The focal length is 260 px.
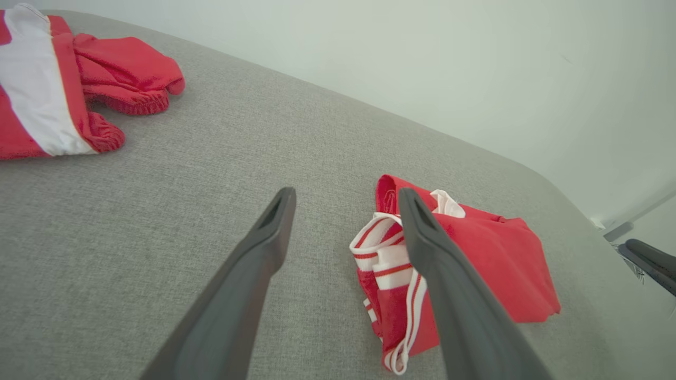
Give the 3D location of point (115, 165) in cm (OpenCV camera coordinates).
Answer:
(-16.3, -1.2, 18.6)

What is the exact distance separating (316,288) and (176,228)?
0.349ft

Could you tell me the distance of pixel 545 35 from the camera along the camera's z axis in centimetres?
54.1

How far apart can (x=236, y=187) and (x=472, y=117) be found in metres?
0.653

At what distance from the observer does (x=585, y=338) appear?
268 millimetres

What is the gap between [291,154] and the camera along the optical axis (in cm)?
26.8

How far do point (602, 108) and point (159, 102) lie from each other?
0.976m

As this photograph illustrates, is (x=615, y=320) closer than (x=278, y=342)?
No

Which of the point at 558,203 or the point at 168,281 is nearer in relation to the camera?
the point at 168,281

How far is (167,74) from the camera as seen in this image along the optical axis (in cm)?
23.2

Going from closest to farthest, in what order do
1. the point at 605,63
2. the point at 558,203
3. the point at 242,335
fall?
the point at 242,335 → the point at 558,203 → the point at 605,63

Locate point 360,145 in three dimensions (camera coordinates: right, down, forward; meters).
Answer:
(0.032, -0.047, 0.334)

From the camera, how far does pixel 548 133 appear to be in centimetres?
70.1

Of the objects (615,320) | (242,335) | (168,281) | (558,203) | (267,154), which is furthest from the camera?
(558,203)

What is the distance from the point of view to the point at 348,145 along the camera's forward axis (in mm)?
320

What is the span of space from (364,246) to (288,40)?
1.636ft

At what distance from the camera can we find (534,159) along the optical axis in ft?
2.496

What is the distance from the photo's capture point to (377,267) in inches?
7.03

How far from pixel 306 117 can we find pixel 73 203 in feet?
0.774

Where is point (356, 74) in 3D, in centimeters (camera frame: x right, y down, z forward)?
(4.7, -24.7, 59.1)

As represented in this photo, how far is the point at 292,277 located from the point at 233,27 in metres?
0.527

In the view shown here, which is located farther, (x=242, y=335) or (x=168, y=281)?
(x=168, y=281)

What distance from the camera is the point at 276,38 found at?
529 millimetres
